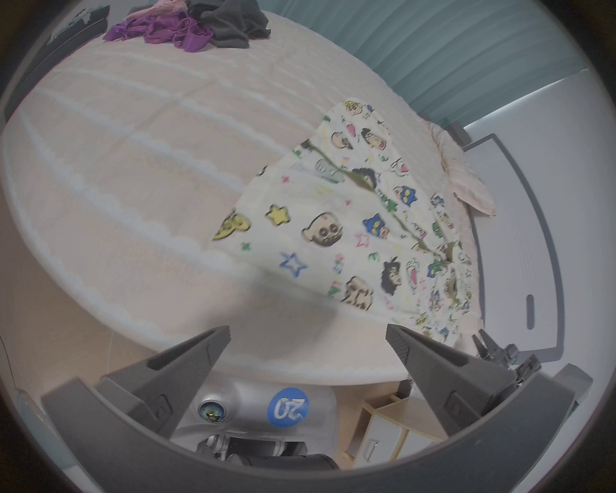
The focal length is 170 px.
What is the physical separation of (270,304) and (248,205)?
0.091 meters

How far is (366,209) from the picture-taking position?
8.05 inches

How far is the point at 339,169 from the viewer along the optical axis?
0.224 m

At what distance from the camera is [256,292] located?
132 millimetres

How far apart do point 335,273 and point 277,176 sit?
0.396 ft

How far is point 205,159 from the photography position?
13.8 centimetres

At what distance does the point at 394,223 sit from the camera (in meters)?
0.243

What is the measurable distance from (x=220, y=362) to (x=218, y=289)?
0.062 m

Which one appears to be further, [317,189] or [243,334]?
[317,189]

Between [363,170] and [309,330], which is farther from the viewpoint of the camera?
[363,170]

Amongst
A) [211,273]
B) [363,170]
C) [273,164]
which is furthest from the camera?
[363,170]

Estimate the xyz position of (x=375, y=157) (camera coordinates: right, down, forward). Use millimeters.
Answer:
(135, -174, 287)

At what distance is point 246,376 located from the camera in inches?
4.61

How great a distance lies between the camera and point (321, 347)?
150 millimetres

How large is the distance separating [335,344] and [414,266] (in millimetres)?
197

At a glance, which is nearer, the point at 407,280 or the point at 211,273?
the point at 211,273

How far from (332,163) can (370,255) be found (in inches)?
5.43

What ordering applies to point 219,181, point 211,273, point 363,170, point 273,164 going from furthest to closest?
point 363,170 → point 273,164 → point 219,181 → point 211,273

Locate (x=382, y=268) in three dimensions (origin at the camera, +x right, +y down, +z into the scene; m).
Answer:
(0.103, 0.030, 0.213)

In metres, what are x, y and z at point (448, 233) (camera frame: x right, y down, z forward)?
(0.386, -0.036, 0.369)

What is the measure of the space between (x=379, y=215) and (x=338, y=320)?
150 millimetres

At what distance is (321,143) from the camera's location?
218 millimetres

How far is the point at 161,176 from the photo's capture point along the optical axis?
0.114 metres
